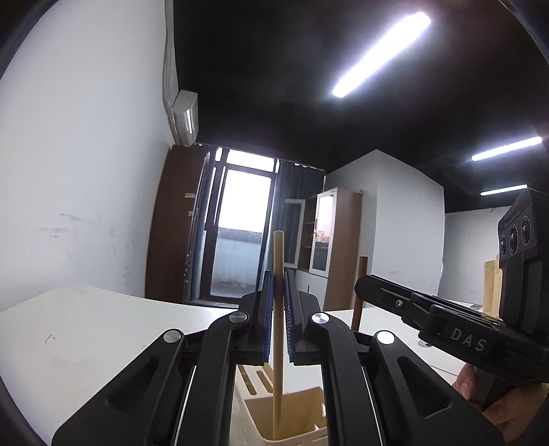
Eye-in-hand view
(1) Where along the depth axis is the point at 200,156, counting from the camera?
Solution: ~1.95 m
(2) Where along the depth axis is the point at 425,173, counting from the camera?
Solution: ~2.43 m
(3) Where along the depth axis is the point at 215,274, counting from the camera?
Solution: ~2.97 m
